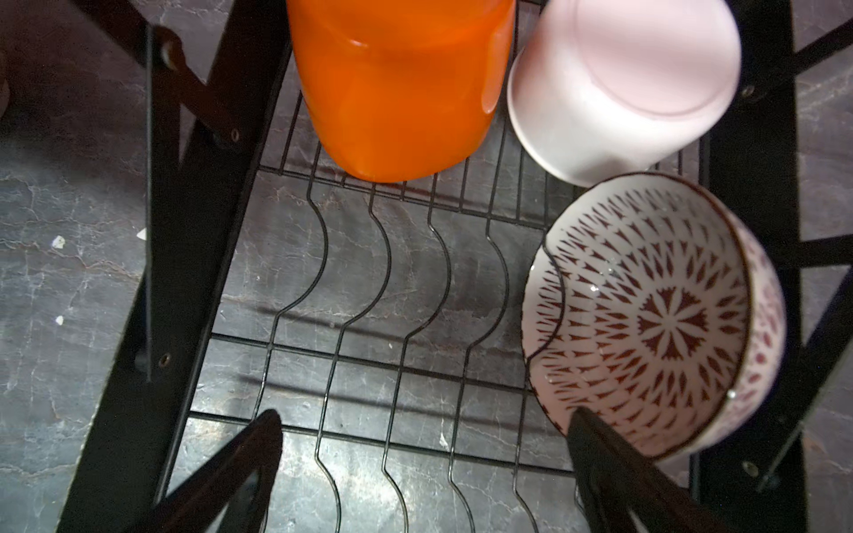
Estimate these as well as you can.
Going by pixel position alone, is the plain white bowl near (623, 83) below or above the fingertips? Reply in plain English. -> In the frame, the plain white bowl near (623, 83) is above the fingertips.
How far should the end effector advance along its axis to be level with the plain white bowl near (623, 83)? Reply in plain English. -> Along the gripper's pointing direction, the plain white bowl near (623, 83) lies ahead of the fingertips by 9.7 cm.
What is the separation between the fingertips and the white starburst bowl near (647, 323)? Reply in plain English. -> The gap between the jaw tips and the white starburst bowl near (647, 323) is about 13.6 cm.
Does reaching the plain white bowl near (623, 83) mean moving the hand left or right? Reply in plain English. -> Relative to my fingers, the plain white bowl near (623, 83) is on my right.
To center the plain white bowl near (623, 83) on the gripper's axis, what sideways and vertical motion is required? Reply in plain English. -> In the gripper's own frame, pointing the fingers straight at the plain white bowl near (623, 83) calls for a shift of 9.6 cm right and 9.3 cm up.
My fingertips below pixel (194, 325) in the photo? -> Yes.
